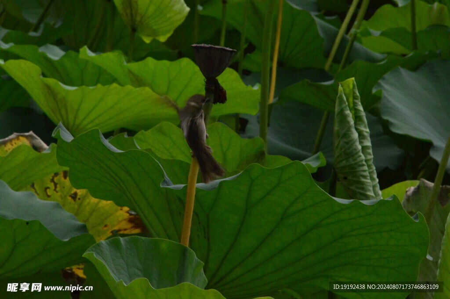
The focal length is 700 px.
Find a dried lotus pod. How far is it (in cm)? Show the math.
Position in the image: (213, 66)
Endpoints: (209, 44), (220, 103)
Size in the image = sqrt((220 - 209)^2 + (103 - 44)^2) = 60 px
Physical size ≈ 10.2 cm
Distance from the camera = focal length * physical size / size in the image = 700 * 10.2 / 60 = 119.0 cm
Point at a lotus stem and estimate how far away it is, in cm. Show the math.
Position in the image: (193, 179)
Endpoints: (183, 243), (209, 87)
Size in the image = sqrt((209 - 183)^2 + (243 - 87)^2) = 158 px
Physical size ≈ 28.6 cm
Distance from the camera = focal length * physical size / size in the image = 700 * 28.6 / 158 = 126.7 cm
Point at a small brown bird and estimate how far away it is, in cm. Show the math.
Position in the image: (199, 137)
Endpoints: (189, 98), (211, 180)
Size in the image = sqrt((211 - 189)^2 + (180 - 98)^2) = 85 px
Physical size ≈ 14.3 cm
Distance from the camera = focal length * physical size / size in the image = 700 * 14.3 / 85 = 117.8 cm
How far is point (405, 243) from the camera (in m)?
1.433
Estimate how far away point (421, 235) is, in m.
1.420
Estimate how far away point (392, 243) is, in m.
1.435
